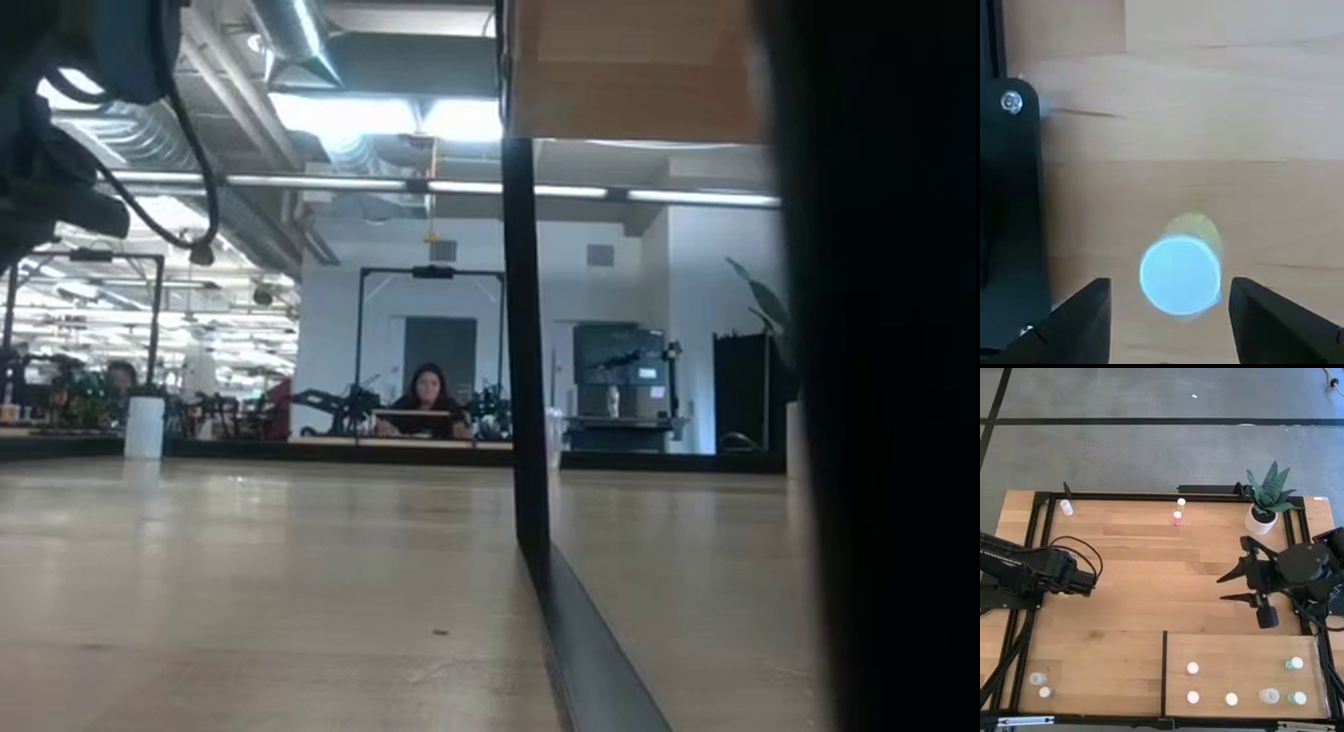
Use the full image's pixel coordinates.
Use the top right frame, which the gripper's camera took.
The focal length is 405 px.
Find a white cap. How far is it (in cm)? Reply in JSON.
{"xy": [1182, 274], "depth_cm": 13.1}
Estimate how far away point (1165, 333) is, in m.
0.208
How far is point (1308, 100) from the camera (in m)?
0.170
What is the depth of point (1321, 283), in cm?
18.4
